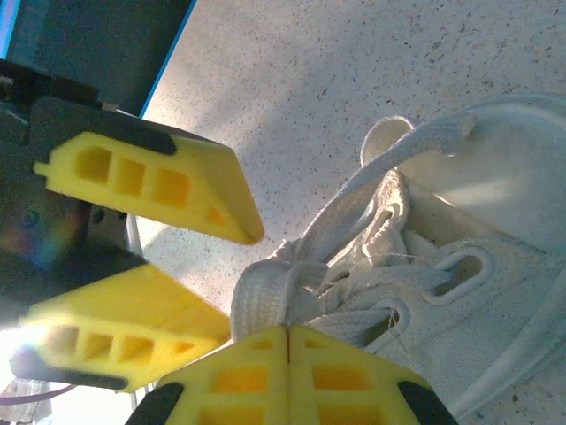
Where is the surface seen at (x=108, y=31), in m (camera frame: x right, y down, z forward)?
(-0.291, -0.305, 0.566)

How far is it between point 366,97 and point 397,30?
0.152 feet

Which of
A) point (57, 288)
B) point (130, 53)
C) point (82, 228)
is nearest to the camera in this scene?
point (57, 288)

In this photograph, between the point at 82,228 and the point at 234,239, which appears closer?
the point at 234,239

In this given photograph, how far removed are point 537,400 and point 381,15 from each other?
0.772ft

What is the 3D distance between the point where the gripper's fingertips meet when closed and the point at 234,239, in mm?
34

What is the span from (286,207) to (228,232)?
0.164 m

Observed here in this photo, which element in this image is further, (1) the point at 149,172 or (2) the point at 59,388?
(2) the point at 59,388

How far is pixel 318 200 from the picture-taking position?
24.1 centimetres

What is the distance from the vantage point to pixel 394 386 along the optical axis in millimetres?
61

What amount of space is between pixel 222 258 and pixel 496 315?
242 mm

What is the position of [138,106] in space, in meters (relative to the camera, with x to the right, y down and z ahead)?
(-0.280, -0.210, 0.660)

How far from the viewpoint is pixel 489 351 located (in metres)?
0.107

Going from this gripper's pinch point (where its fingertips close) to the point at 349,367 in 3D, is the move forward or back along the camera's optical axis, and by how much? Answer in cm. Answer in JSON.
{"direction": "back", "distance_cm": 2.3}

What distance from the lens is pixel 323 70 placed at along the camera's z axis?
26.9cm

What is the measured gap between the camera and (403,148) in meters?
0.114

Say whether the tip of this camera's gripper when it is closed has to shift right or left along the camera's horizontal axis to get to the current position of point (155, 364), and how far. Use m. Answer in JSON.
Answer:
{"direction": "left", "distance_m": 0.043}

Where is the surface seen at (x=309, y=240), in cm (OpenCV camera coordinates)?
(0.9, 0.8, 11.9)

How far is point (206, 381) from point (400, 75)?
0.684ft

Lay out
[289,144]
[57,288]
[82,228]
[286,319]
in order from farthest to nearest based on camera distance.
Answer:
[289,144] → [82,228] → [57,288] → [286,319]

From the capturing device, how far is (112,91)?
624 mm

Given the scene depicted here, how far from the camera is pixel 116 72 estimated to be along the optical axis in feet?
1.993

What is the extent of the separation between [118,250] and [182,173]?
8.2 cm

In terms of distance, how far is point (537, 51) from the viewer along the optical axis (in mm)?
158

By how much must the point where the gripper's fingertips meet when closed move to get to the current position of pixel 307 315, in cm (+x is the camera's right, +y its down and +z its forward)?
(0.6, -0.5, 1.2)

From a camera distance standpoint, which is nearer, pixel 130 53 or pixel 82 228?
pixel 82 228

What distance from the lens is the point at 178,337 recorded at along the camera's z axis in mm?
109
